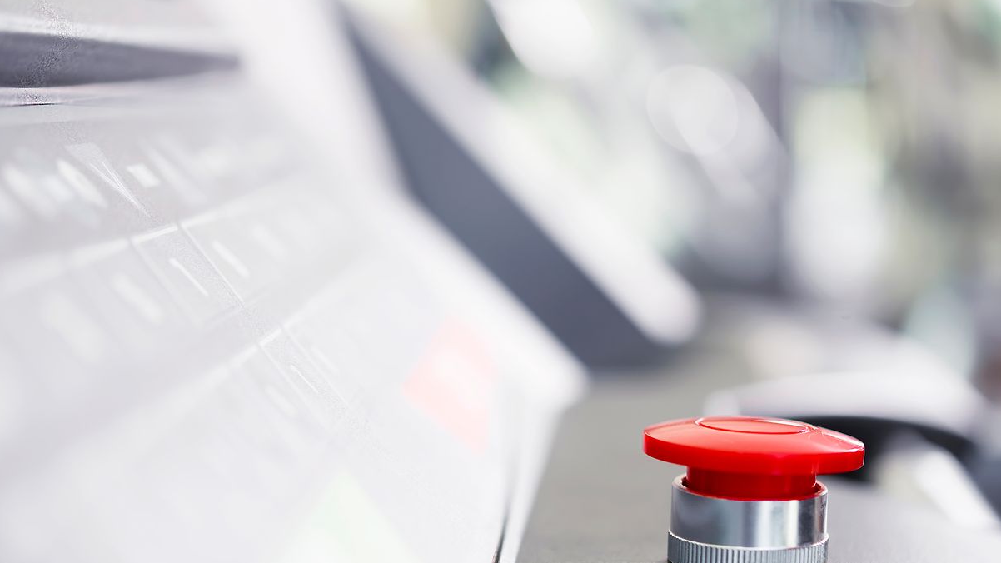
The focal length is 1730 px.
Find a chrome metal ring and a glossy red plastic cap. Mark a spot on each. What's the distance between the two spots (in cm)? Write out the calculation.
Chrome metal ring: at (747, 536), depth ≈ 31.2 cm
Glossy red plastic cap: at (754, 455), depth ≈ 30.9 cm
Offset across the image ≈ 1.5 cm
Depth offset = 31.2 - 30.9 = 0.3 cm
Distance = √(offset across the image² + depth offset²) = √(1.5² + 0.3²) = 1.5 cm
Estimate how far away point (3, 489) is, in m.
0.23
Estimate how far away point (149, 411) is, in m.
0.26
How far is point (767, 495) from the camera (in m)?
0.31
